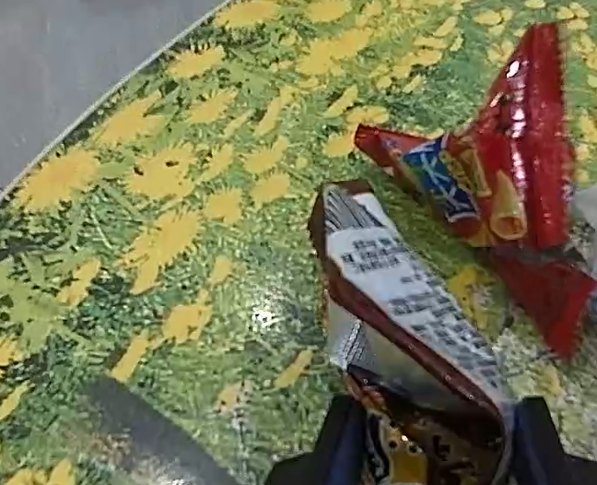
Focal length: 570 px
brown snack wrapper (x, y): (398,307)
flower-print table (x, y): (34,289)
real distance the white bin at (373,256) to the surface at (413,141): white bin not visible
